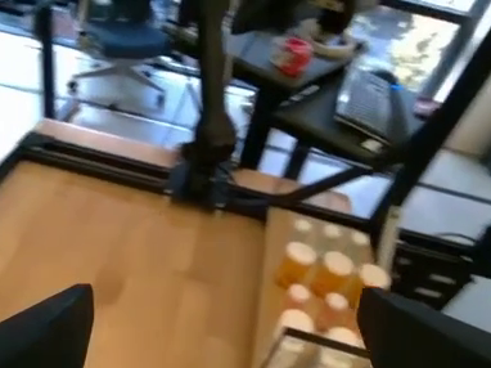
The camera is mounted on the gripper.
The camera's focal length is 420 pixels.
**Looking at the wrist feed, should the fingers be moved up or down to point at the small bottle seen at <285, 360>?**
Down

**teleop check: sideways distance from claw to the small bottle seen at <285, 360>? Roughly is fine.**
11 cm to the right

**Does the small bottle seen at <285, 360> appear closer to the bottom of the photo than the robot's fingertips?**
Yes

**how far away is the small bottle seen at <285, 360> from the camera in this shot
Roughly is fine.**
52 cm

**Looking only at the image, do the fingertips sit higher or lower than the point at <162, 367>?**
Higher

